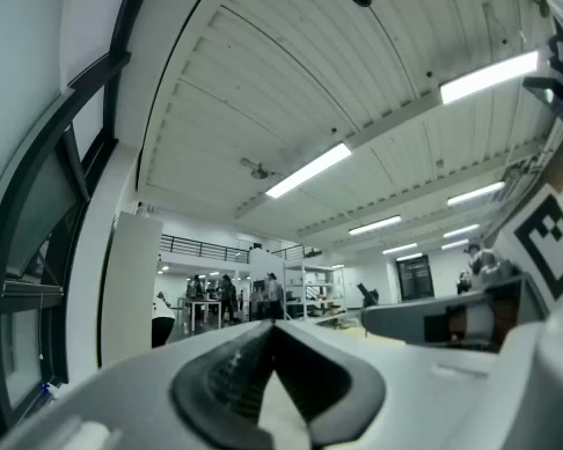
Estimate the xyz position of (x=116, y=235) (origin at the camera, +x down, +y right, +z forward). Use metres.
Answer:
(0.066, -1.291, 1.020)

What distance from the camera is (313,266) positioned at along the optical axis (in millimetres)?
3793

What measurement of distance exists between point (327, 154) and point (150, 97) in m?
1.579

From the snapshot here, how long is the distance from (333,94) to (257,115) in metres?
0.718

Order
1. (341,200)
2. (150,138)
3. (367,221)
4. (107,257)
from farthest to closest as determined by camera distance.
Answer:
(367,221)
(341,200)
(150,138)
(107,257)

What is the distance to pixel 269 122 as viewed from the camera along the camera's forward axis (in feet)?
5.298

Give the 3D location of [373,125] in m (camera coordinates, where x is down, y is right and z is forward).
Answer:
(-1.030, 0.962, 1.587)

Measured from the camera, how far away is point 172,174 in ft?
7.100

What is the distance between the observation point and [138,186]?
2.032 meters

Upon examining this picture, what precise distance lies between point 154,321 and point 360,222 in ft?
14.131

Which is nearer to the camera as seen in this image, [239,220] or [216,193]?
[216,193]

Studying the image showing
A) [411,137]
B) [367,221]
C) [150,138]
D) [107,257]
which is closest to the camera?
[107,257]

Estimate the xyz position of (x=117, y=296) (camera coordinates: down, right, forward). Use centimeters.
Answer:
(52.5, -120.5, 89.9)

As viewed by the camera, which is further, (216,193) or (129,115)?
(216,193)

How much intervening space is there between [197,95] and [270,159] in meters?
1.101

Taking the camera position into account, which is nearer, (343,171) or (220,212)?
(343,171)

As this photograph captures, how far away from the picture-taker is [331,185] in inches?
106.40

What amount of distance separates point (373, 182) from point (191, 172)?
2.744m

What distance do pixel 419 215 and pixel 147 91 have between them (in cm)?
535.9

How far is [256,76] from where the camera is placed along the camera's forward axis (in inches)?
46.09

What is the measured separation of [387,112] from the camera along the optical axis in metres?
1.474

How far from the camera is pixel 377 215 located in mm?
3622

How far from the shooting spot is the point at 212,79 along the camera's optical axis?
3.715 feet
